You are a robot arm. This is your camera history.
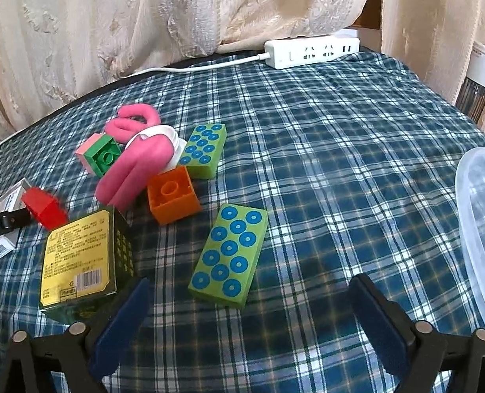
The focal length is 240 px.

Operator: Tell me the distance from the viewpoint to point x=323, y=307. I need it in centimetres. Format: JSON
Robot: {"answer_cm": 11.8}
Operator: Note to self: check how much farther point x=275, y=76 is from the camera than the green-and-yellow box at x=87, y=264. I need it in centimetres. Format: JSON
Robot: {"answer_cm": 20.6}
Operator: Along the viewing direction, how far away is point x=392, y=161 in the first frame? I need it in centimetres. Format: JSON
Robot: {"answer_cm": 18.2}
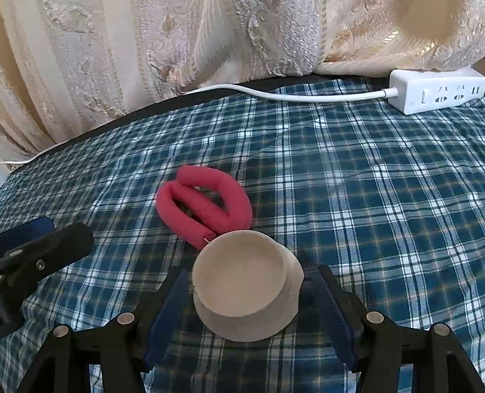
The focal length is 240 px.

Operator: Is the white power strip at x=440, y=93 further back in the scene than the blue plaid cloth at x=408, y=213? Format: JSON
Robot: {"answer": true}
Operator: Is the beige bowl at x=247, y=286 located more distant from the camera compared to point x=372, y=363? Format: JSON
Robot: {"answer": true}
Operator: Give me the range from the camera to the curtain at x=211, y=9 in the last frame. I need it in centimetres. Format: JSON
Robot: {"answer_cm": 22.2}
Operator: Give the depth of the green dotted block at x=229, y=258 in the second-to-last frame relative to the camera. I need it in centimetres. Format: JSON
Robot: {"answer_cm": 13.1}
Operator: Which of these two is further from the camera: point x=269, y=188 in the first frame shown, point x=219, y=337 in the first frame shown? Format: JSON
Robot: {"answer": "point x=269, y=188 in the first frame shown"}
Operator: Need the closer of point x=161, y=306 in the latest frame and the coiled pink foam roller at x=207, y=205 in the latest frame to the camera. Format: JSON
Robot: {"answer": "point x=161, y=306 in the latest frame"}
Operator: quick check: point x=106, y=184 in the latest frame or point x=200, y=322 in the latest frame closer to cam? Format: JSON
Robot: {"answer": "point x=200, y=322 in the latest frame"}
